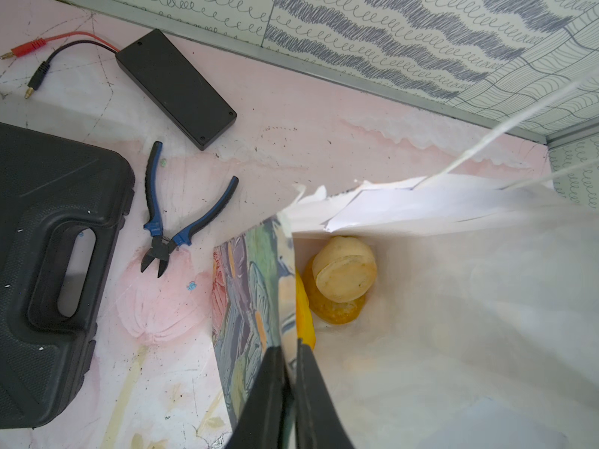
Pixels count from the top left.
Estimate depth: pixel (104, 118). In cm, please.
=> 29.3 cm
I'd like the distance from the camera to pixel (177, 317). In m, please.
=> 0.296 m
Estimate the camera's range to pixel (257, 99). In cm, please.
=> 37.5 cm
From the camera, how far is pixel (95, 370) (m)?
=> 0.259 m
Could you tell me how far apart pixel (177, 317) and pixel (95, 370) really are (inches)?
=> 3.5 in
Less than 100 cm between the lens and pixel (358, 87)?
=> Yes
